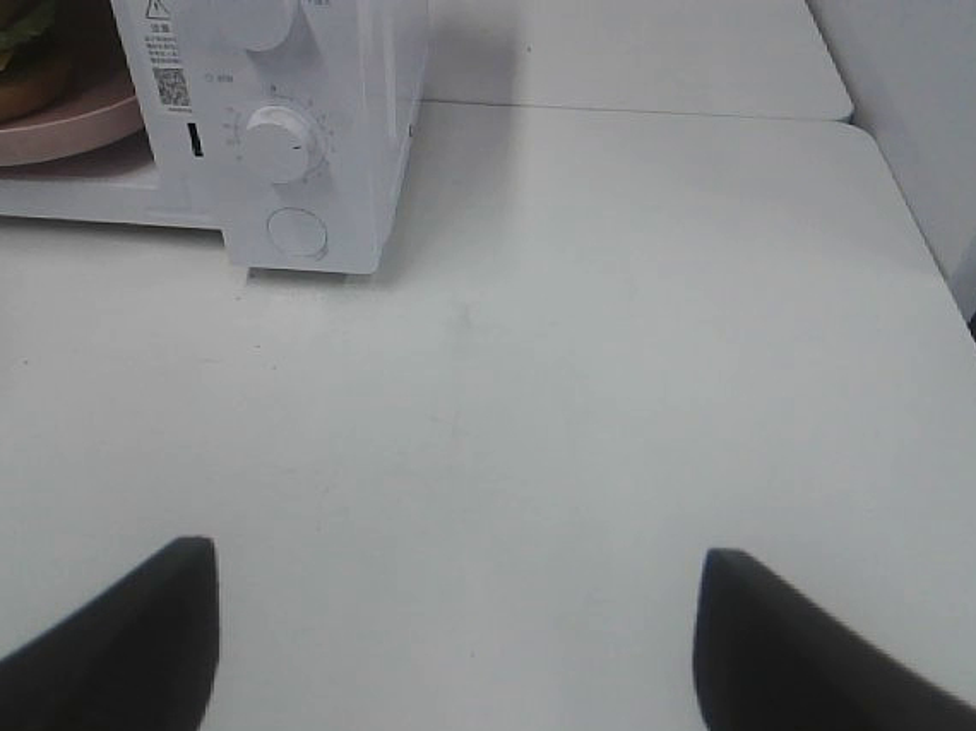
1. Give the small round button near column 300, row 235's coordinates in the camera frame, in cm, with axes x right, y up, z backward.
[-9.7, 8.4, -49.6]
